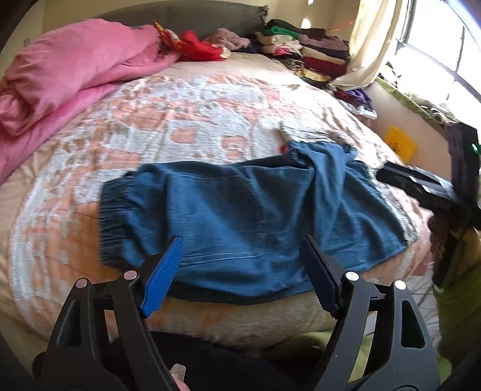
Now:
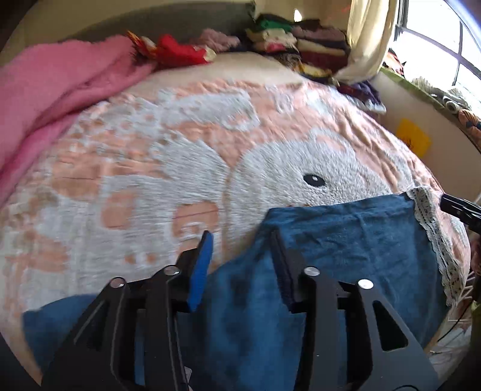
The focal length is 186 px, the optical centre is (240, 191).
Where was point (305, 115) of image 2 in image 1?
[299, 106]
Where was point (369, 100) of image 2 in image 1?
[361, 106]
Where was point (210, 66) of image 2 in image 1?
[226, 63]
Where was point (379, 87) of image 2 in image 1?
[373, 96]
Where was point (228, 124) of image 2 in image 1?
[248, 104]
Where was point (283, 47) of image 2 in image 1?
[289, 52]
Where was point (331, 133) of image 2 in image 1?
[316, 119]
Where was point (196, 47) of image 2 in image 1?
[215, 45]
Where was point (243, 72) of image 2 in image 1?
[254, 71]
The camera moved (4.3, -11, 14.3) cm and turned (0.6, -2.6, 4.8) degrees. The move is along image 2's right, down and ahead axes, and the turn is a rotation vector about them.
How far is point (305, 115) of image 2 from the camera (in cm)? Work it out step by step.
Match in image 1: (299, 106)
Lens distortion: too large to triangulate
Depth by eye ≈ 36.8 cm
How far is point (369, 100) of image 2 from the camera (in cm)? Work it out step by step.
Match in image 1: (361, 106)
Lens distortion: too large to triangulate
Depth by eye ≈ 103.4 cm
